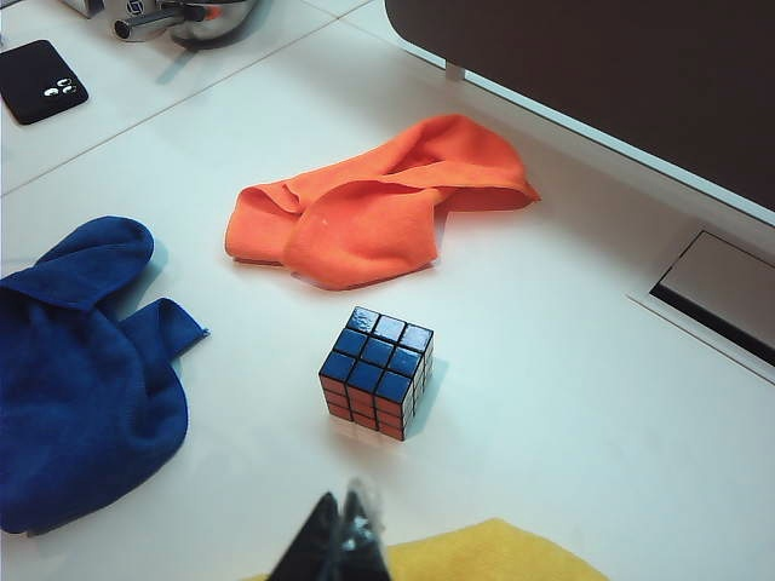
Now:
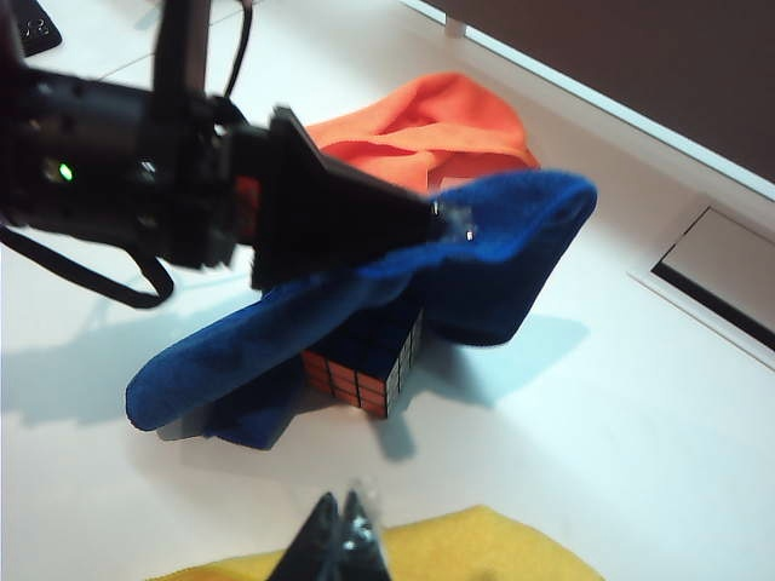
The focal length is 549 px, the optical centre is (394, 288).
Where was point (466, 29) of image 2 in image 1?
[465, 73]
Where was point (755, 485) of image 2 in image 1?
[758, 495]
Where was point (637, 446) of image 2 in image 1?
[644, 460]
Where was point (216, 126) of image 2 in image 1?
moved
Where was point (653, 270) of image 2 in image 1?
[651, 292]
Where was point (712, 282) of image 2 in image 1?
[709, 302]
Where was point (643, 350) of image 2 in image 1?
[646, 368]
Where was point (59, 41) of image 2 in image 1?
[86, 97]
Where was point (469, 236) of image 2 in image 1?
moved
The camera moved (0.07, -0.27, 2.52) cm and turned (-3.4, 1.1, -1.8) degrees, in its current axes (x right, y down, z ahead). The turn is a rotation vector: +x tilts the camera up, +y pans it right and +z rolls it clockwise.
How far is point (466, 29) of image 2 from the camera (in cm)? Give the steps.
Match in image 1: (465, 73)
Lens distortion: small
With the camera's turn undone = (465, 73) rotated by (3.4, -1.1, 1.8) degrees = (463, 37)
Parallax in y = 37 - 29 = 8 px, too small to triangulate
Depth ~ 60.3 cm
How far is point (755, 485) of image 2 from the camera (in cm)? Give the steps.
Match in image 1: (758, 495)
Lens distortion: small
With the camera's turn undone = (758, 495) rotated by (3.4, -1.1, 1.8) degrees = (730, 467)
Parallax in x = 730 - 755 = -25 px
Pixels from centre = 730 - 394 = 336 px
Depth = (focal length * move right - pixels from centre * move ahead) / parallax = (549 * 0.07 - 336 * 2.52) / (-25) = (38.43 - 846.72) / (-25) = -808.29 / (-25) = 32.3 cm
